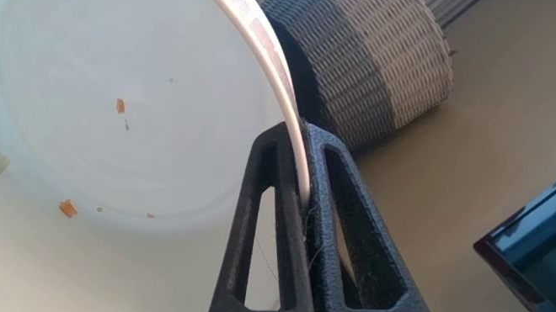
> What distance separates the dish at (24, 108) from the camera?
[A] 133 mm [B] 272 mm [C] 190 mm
[C] 190 mm
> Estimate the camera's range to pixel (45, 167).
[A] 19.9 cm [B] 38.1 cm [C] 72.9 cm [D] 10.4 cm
[A] 19.9 cm
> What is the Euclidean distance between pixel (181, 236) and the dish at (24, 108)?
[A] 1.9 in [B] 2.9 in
[B] 2.9 in
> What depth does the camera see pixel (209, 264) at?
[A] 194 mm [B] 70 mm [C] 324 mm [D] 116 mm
[A] 194 mm
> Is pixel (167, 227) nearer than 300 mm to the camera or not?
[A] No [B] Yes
[B] Yes
